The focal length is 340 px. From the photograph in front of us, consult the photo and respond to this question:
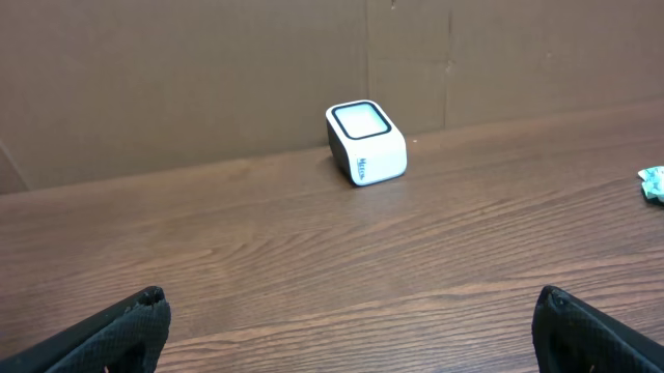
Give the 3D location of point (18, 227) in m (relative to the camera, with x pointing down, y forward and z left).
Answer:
(0.057, 0.476, 0.450)

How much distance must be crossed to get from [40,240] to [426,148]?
578mm

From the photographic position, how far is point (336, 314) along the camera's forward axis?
0.971ft

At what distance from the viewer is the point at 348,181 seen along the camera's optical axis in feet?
1.632

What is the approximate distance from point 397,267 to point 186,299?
21.0 centimetres

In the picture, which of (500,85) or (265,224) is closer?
(265,224)

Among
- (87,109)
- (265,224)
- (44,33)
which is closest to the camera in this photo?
(265,224)

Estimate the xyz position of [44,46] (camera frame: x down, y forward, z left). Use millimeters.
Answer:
(-212, 500, 434)

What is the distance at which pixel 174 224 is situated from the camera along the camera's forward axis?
1.460 ft

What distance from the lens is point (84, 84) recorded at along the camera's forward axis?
1.747ft

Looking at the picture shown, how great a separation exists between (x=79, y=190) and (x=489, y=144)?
0.692 meters

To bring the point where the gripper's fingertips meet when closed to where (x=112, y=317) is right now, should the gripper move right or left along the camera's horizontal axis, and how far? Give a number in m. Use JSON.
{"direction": "left", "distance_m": 0.046}

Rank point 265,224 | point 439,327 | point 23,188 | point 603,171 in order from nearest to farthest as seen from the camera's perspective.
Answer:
point 439,327
point 265,224
point 603,171
point 23,188

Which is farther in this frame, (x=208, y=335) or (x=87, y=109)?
(x=87, y=109)

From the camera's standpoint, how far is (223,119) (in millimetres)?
589

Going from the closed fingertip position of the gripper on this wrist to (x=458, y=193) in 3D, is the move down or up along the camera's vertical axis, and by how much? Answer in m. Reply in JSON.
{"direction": "up", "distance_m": 0.026}

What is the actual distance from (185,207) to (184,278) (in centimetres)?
15.3

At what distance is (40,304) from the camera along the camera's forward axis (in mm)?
339

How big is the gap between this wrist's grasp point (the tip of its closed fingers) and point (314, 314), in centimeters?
21.8

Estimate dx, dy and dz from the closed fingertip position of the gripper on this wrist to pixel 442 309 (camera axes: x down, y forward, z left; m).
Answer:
(0.072, 0.195, -0.095)

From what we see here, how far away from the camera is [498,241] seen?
1.166 ft

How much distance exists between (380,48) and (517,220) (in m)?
0.351

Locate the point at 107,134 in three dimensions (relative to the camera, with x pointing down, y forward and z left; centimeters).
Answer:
(-9.2, 57.5, 38.9)

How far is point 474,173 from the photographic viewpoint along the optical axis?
484mm

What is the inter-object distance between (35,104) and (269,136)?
1.221 feet

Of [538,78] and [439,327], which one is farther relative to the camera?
[538,78]

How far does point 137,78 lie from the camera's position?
53.8cm
